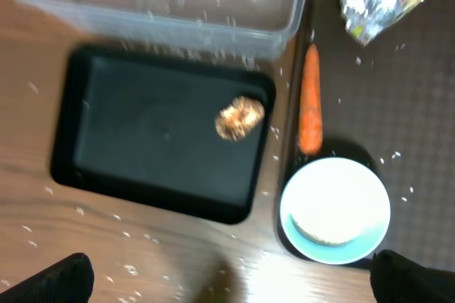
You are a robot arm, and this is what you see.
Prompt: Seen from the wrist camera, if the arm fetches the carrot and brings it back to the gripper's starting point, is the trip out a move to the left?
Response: no

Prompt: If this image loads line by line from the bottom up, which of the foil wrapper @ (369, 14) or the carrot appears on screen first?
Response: the carrot

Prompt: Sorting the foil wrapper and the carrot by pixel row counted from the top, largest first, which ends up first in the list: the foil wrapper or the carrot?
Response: the carrot

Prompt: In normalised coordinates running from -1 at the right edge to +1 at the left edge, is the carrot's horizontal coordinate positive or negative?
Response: negative

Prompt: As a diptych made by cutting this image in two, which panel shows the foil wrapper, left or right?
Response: right

